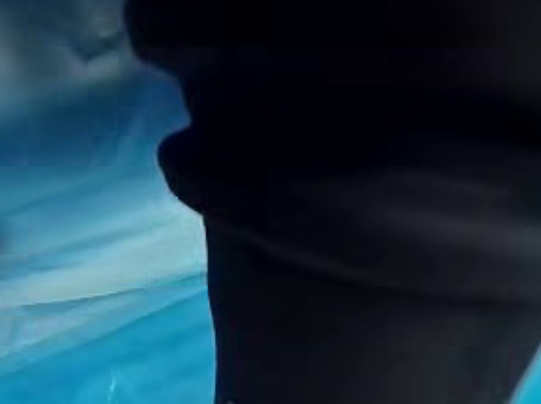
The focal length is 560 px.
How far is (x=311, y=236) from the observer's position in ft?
0.316

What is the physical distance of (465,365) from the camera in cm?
13.3

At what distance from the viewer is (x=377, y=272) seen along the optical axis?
106mm

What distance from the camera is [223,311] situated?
10.6 cm

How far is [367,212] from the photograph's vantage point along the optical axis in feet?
0.363

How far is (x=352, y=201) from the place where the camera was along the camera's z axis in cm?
11.0

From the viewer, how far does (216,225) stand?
10.1 cm

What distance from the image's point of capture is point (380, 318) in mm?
106

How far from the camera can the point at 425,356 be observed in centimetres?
12.0
